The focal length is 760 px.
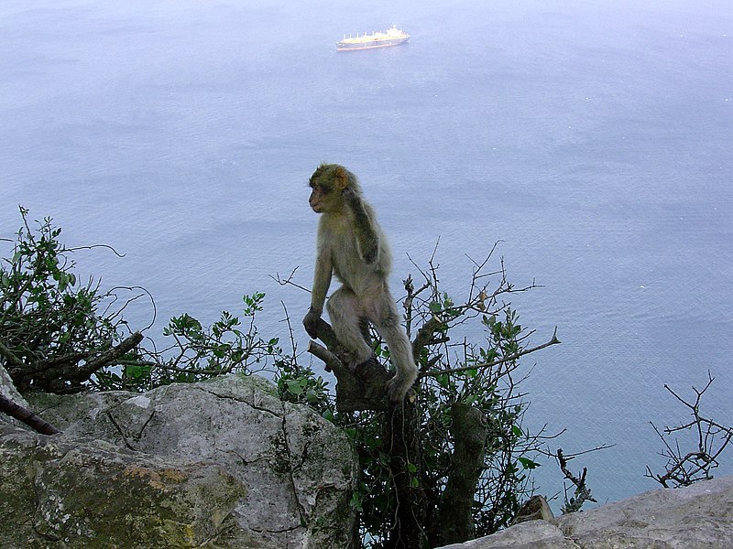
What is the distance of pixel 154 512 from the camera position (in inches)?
73.5

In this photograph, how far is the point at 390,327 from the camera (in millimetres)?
3318

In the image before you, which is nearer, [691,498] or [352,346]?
[691,498]

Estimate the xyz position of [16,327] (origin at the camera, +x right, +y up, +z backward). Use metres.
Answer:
(-1.60, -0.24, -3.49)

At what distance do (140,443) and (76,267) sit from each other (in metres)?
2.63

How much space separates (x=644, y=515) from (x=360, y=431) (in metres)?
1.33

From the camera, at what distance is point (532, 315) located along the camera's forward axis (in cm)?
495

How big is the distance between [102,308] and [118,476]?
225 centimetres

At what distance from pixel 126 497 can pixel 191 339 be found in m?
1.82

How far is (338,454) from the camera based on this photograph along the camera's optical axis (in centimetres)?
298

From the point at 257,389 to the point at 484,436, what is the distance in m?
0.96

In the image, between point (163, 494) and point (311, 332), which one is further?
point (311, 332)

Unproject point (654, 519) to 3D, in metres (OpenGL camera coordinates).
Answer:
(0.82, -0.69, -2.17)

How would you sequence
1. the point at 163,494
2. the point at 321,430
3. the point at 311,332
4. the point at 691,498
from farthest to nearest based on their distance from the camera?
the point at 311,332 → the point at 321,430 → the point at 691,498 → the point at 163,494

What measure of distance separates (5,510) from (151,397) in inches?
46.3

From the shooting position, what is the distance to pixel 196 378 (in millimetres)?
3615

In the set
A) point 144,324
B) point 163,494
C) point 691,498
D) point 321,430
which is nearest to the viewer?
point 163,494

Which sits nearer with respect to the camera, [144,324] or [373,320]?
[373,320]

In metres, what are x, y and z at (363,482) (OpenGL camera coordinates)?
(-0.01, -0.86, -3.15)

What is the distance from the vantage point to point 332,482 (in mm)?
2873

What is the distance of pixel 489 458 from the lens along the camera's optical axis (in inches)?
132

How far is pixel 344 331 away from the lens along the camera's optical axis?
3387 millimetres

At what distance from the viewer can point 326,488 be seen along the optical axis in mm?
2854
